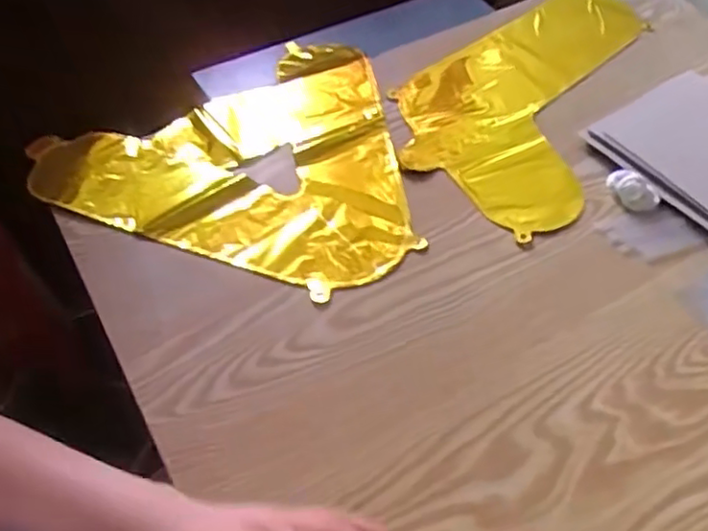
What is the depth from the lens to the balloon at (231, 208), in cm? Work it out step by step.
Opposite edges: (35, 196), (372, 68)
Real span across the view ≈ 37.1 cm
Span in pixels = √((372 − 35)² + (196 − 68)²) = 360 px
Focal length ≈ 670 px
Depth = focal length × real span / span in pixels = 670 × 37.1 / 360 = 69.0 cm
